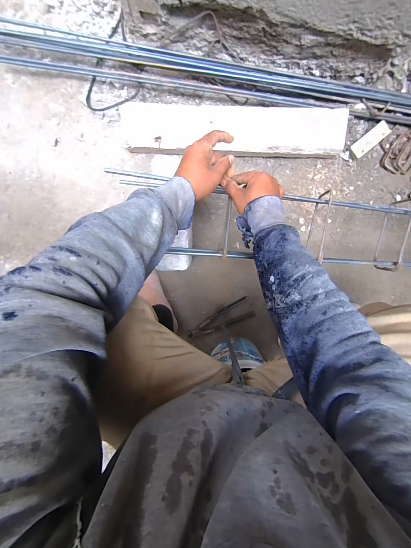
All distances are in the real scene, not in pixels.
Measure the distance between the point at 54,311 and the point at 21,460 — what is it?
101mm

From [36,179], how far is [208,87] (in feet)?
1.758

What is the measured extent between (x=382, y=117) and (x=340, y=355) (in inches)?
27.26

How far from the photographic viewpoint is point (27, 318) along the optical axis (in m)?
0.186

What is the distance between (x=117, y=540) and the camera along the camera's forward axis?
142 mm

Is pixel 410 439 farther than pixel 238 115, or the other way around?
pixel 238 115

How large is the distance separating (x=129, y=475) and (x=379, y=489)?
0.665 ft

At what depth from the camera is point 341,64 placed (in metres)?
0.546

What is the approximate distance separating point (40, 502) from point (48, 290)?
0.144 metres

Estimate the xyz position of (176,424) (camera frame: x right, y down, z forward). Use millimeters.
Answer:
(-29, 152, 235)

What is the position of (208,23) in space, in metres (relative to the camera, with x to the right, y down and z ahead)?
(0.006, -0.566, 0.510)

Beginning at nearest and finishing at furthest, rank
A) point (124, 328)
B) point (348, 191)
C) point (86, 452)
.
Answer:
point (86, 452), point (124, 328), point (348, 191)

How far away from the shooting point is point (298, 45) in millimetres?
509

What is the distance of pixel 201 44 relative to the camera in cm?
55.3

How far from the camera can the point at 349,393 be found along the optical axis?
0.791ft

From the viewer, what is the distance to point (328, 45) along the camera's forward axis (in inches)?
19.79

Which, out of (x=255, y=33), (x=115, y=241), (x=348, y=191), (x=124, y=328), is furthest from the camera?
(x=348, y=191)

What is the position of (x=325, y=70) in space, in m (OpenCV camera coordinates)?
(0.301, -0.510, 0.567)

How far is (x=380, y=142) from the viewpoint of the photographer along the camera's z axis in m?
0.638

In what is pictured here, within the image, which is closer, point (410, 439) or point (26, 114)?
point (410, 439)

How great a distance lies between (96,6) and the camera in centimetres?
55.9

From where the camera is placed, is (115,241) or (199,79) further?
(199,79)

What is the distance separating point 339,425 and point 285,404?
10.5cm
